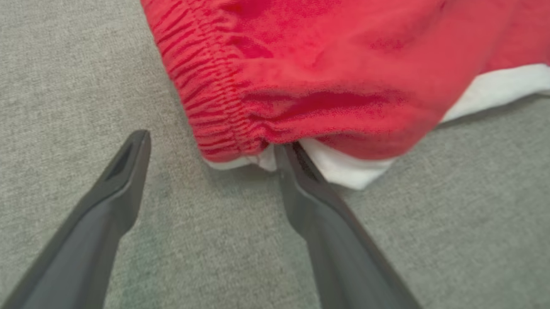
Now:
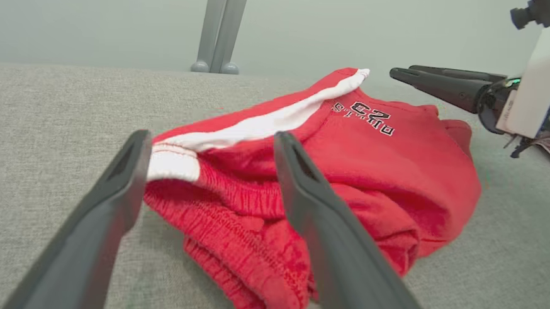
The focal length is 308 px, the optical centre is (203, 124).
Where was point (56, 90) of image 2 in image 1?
out of view
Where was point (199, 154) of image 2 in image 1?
moved
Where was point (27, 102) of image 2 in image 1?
out of view
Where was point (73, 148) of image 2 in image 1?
out of view
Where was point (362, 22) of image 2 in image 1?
out of view
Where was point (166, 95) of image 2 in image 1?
out of view
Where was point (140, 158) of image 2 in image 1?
on the gripper
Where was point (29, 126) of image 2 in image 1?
out of view
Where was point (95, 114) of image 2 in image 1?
out of view
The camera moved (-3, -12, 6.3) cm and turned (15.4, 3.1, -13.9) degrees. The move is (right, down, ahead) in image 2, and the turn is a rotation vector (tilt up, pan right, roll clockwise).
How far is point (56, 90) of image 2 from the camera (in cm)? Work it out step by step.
Match in image 1: out of view, so can't triangulate
Depth ≈ 25.7 cm
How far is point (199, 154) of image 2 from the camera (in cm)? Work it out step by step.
Match in image 1: it moved, so can't triangulate
Depth ≈ 14.7 cm
